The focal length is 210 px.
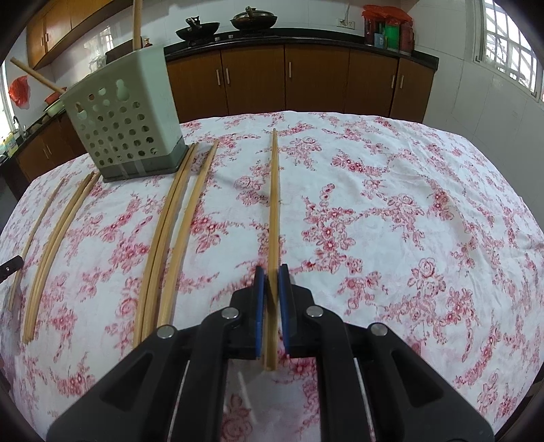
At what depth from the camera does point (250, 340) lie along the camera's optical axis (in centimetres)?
6.8

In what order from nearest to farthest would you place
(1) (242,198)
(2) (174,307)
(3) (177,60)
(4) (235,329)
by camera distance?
(4) (235,329), (2) (174,307), (1) (242,198), (3) (177,60)

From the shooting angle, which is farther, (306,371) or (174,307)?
(174,307)

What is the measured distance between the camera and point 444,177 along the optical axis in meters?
0.20

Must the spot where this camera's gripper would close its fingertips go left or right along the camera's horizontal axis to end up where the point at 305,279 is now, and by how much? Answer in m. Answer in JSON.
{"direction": "right", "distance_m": 0.021}

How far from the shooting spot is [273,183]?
0.19 metres

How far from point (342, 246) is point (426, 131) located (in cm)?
36.8

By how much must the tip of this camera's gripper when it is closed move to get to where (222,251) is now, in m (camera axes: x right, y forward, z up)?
(-0.035, 0.016, 0.016)

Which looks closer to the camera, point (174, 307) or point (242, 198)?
point (174, 307)

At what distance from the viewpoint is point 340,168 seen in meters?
0.21

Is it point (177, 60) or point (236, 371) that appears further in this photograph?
point (177, 60)

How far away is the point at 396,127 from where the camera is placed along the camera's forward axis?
292 millimetres

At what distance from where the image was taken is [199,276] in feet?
0.43

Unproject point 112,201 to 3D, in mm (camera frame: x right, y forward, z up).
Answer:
(-184, 191, 24)

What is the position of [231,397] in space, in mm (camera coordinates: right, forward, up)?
(-21, 82, -95)

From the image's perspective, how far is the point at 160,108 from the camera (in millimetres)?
166

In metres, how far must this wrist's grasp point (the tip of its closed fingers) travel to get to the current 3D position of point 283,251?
0.02

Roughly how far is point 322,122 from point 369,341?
0.30 metres

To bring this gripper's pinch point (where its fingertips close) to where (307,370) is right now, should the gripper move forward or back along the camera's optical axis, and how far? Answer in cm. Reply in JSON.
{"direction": "back", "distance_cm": 3.8}

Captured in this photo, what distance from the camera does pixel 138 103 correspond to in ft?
0.48

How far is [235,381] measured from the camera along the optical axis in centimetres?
8.8

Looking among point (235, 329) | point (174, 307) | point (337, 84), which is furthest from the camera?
point (337, 84)

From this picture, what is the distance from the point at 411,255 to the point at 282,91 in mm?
1317

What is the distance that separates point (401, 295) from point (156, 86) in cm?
27.0

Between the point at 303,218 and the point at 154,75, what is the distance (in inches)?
7.64

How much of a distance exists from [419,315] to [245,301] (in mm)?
113

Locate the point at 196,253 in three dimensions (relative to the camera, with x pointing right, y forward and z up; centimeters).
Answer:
(-5.4, 14.4, -2.3)
